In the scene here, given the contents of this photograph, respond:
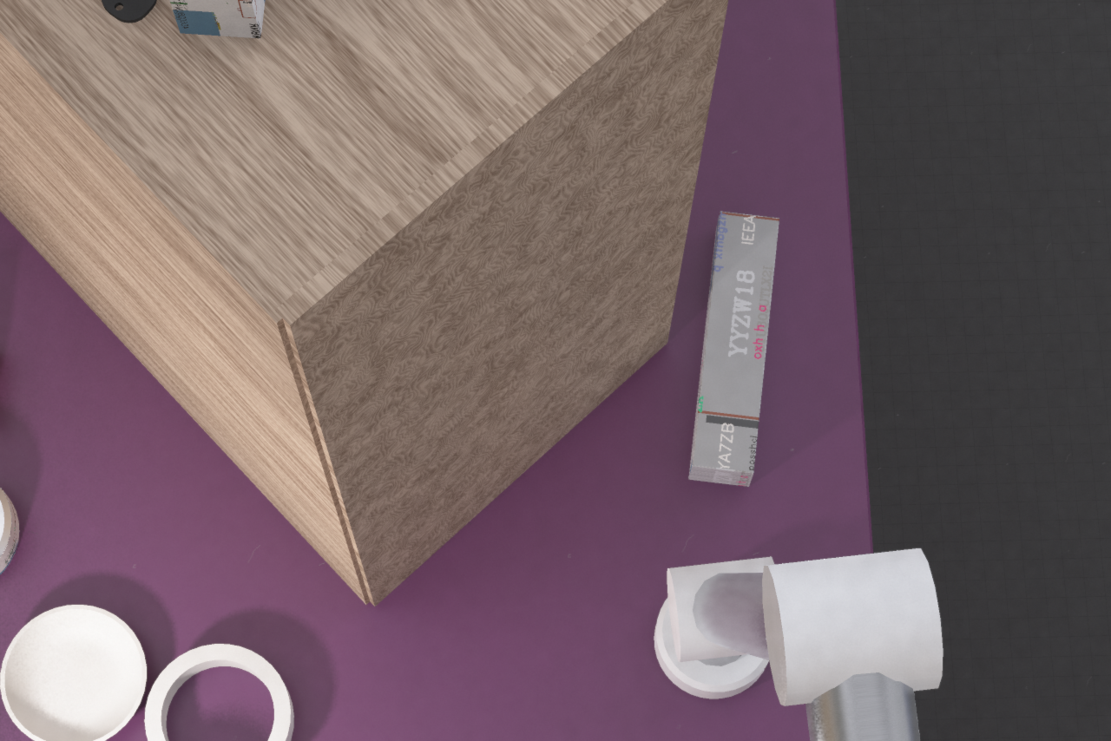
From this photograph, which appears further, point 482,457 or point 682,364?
point 682,364

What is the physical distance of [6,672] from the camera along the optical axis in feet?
5.302

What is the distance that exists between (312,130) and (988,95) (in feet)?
5.580

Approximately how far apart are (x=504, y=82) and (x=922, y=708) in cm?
150.4

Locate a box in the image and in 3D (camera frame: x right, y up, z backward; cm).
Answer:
(734, 350), at (12.5, 1.4, -167.1)

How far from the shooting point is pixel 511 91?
1.101 metres

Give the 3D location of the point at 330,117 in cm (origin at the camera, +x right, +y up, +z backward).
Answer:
(-10.3, 11.6, -109.7)

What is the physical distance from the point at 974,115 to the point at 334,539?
1.361m

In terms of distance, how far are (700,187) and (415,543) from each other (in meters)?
0.353

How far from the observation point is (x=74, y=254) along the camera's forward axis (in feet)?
5.063

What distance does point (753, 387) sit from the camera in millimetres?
1663

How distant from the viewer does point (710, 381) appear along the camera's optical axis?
1.664 meters

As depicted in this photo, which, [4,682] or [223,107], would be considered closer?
[223,107]

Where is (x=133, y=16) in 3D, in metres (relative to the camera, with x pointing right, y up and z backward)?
(-0.195, 0.164, -1.107)

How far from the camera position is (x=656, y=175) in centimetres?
133.9

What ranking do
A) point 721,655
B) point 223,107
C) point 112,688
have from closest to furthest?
point 223,107
point 721,655
point 112,688

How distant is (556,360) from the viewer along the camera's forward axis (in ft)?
4.916

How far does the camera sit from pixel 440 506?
5.139ft
